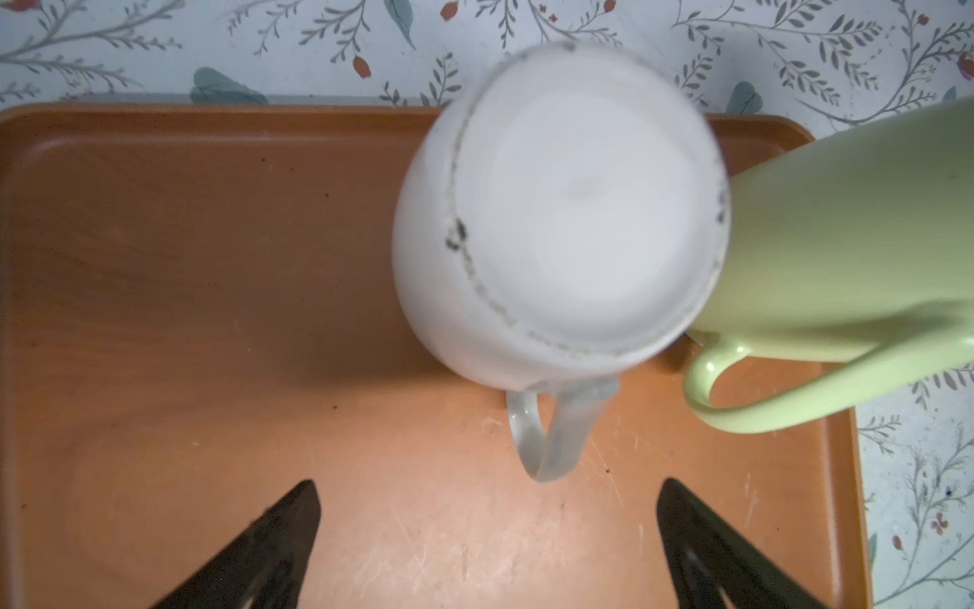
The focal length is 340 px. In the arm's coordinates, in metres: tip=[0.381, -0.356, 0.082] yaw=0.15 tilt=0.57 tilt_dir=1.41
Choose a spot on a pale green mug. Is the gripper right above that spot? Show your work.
Pale green mug: at (847, 282)
Going straight down, the gripper lands at: (462, 434)
Error right in the picture ~ 0.105 m
Error up in the picture ~ 0.057 m
Picture right, in the arm's axes = (cos(yaw), sin(yaw)) = (cos(0.15), sin(0.15)) = (0.989, 0.149)
Picture up, in the arm's axes = (-sin(yaw), cos(yaw)) = (-0.149, 0.989)
Move = error right * picture right + error up * picture up = 0.105 * (0.989, 0.149) + 0.057 * (-0.149, 0.989) = (0.095, 0.072) m
Target = tip + move = (0.381, -0.356) + (0.095, 0.072) = (0.476, -0.284) m
Length of the move = sqrt(0.095**2 + 0.072**2) = 0.119 m
Lined up (within 0.02 m)? 0.119 >= 0.02, so no
